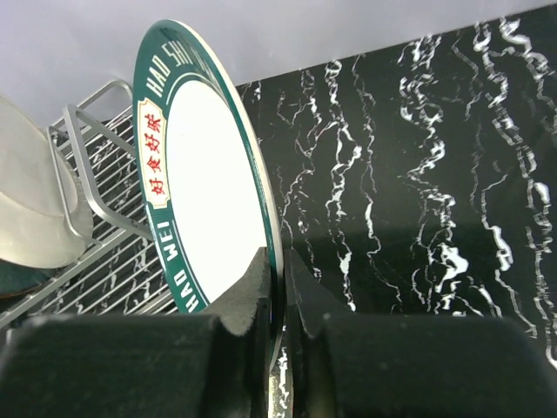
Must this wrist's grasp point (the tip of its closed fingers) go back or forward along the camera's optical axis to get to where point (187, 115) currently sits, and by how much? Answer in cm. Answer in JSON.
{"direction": "forward", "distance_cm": 6.1}

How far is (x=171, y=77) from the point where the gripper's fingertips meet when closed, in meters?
0.127

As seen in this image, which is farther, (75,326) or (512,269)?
(512,269)

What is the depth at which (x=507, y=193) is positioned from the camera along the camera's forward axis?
402mm

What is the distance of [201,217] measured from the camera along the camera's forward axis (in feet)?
0.781

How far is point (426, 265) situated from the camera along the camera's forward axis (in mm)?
402

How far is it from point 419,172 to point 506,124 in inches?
4.89

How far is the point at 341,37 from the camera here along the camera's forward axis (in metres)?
0.527

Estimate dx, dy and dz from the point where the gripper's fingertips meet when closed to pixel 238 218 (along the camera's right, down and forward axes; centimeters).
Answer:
(-2.3, -1.6, 4.8)

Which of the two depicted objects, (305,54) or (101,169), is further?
(101,169)

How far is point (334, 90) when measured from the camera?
1.779ft

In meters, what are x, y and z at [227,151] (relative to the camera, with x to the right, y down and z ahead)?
(-0.030, -0.033, 0.187)

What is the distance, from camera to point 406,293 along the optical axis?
0.397 m

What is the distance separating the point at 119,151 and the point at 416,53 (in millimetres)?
551

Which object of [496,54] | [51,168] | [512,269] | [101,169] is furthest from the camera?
[101,169]

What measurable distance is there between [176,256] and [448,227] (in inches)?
12.52

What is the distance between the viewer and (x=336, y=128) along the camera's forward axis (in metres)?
0.514

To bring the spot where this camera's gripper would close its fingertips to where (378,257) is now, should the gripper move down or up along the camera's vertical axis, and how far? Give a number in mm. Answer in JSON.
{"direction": "down", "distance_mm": 36}

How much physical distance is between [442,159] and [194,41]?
388 millimetres

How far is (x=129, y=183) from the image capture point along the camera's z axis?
2.003 feet

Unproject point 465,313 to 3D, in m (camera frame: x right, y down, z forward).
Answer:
(0.201, 0.111, 0.370)

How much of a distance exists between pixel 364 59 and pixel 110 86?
0.442 meters

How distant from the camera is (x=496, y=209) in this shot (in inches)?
15.74

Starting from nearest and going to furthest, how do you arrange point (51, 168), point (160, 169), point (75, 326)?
point (75, 326)
point (160, 169)
point (51, 168)

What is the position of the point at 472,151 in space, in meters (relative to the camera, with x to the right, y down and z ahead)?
(0.244, -0.078, 0.435)

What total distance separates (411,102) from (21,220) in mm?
477

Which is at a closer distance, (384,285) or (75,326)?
(75,326)
